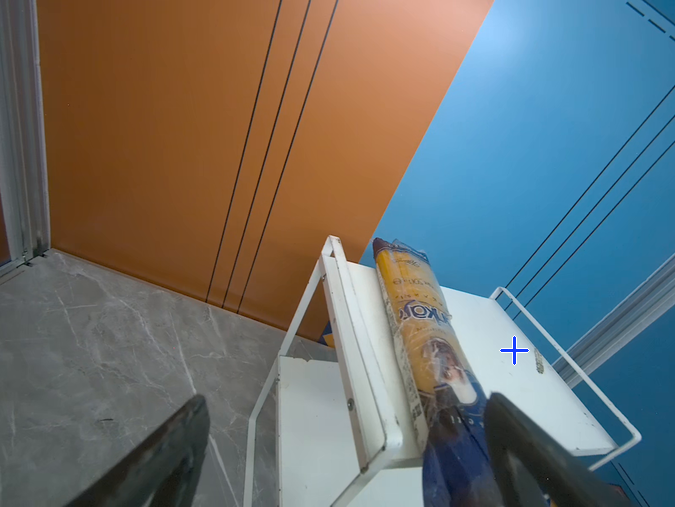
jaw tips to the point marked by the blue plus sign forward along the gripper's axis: 19.5 cm.
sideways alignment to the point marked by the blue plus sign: Right 20.2 cm.
